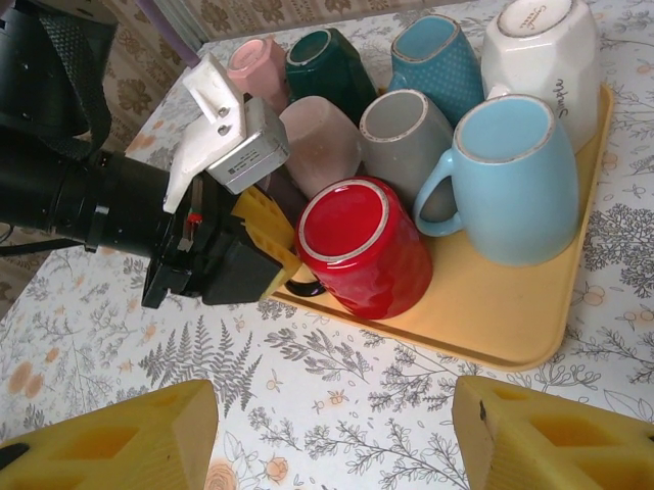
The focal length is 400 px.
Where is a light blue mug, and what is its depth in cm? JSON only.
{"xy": [509, 163], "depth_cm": 23.1}
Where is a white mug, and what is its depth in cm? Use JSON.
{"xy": [542, 43], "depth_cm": 25.4}
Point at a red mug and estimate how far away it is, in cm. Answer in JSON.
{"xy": [358, 239], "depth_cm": 27.0}
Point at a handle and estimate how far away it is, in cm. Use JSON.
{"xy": [444, 229], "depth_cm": 32.4}
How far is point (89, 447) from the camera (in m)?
0.069
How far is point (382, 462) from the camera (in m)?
0.276
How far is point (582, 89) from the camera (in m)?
0.280
